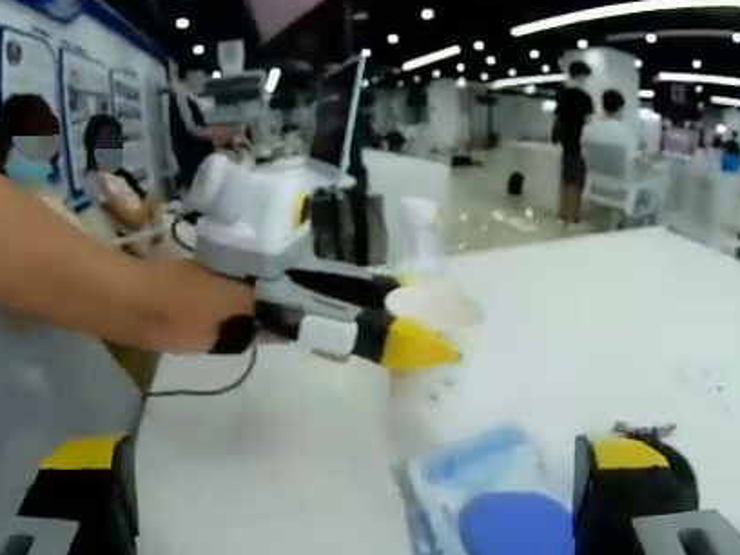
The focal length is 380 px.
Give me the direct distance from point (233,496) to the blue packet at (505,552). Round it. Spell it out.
Twenty centimetres

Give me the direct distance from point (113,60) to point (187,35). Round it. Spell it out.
One hundred ninety-six centimetres

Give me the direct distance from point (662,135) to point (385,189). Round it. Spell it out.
Two hundred seventy-one centimetres

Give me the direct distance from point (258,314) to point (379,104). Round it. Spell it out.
Five hundred thirty-three centimetres

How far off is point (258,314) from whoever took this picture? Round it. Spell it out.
Twenty-three centimetres

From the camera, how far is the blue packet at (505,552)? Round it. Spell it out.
Nineteen centimetres

